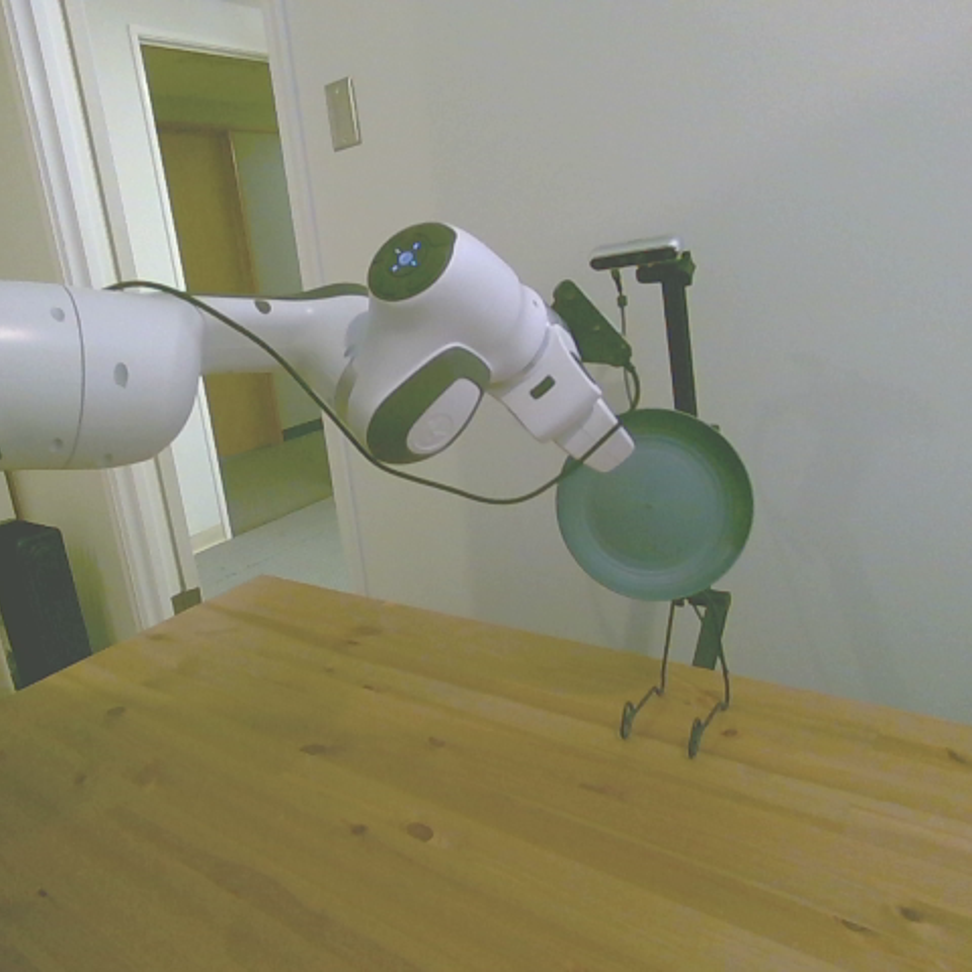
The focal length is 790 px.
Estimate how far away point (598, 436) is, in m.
0.639
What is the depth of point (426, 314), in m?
0.548
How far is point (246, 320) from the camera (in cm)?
59.9
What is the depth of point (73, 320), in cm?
43.3
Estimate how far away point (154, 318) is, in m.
0.471
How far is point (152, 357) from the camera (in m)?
0.455
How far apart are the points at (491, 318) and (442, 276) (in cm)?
5.6
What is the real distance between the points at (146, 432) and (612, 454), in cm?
38.4
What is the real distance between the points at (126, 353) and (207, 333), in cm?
12.6
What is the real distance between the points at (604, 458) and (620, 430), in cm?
3.1
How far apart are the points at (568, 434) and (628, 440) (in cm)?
5.6
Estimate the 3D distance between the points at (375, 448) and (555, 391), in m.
0.151
